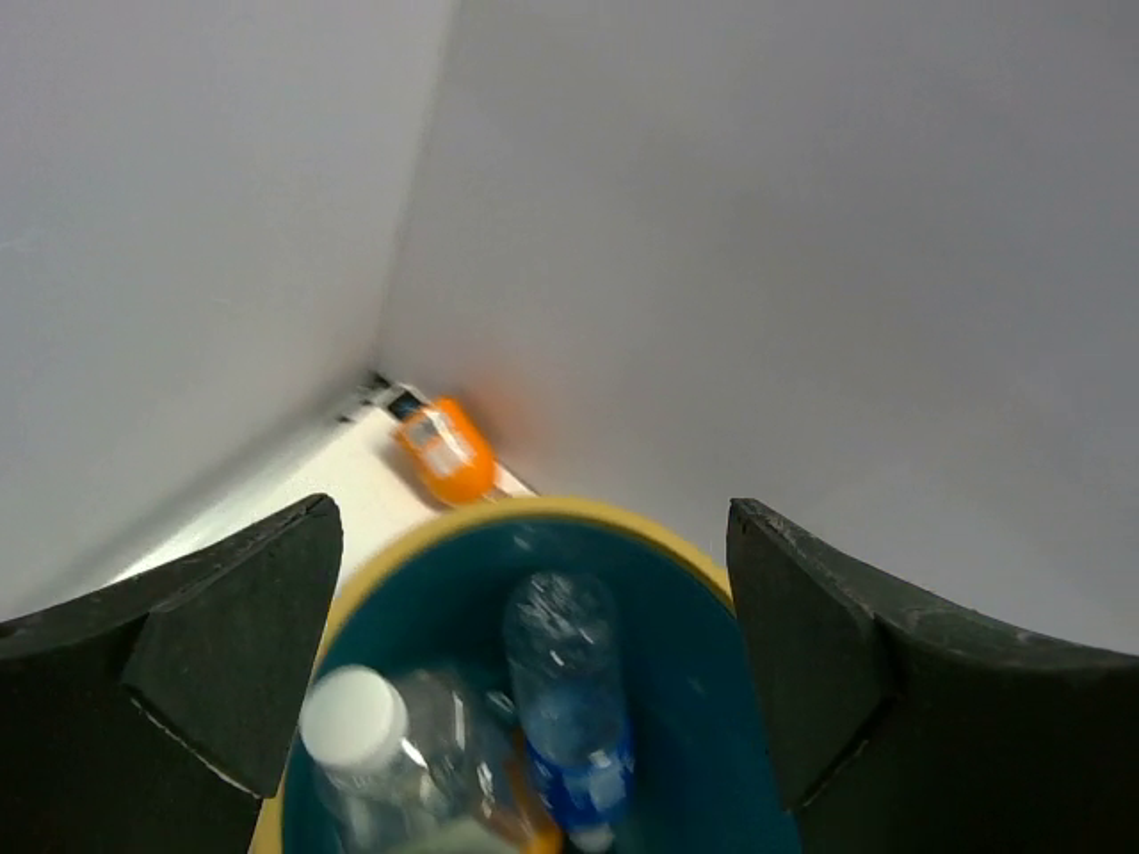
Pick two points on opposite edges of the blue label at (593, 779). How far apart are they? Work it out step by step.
True size ≈ 5.5 cm
Edge pixels: (535, 787), (630, 775)
Size in pixels = √((630 − 535)² + (787 − 775)²) = 96 px
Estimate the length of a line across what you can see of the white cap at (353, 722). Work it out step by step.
True size ≈ 3.7 cm
Edge pixels: (348, 668), (357, 765)
Size in pixels = √((357 − 348)² + (765 − 668)²) = 97 px
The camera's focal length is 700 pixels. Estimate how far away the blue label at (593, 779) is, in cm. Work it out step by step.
Distance = focal length × true size / size in pixels = 700 × 5.5 / 96 = 40.1 cm
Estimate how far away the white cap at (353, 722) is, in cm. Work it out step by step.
Distance = focal length × true size / size in pixels = 700 × 3.7 / 97 = 26.7 cm
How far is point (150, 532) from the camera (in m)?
0.55
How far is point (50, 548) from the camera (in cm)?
45.4
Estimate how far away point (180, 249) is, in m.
0.36
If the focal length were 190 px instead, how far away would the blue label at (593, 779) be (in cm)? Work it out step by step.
Distance = focal length × true size / size in pixels = 190 × 5.5 / 96 = 10.9 cm
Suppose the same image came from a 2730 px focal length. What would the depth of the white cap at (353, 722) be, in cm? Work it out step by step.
Distance = focal length × true size / size in pixels = 2730 × 3.7 / 97 = 104.1 cm
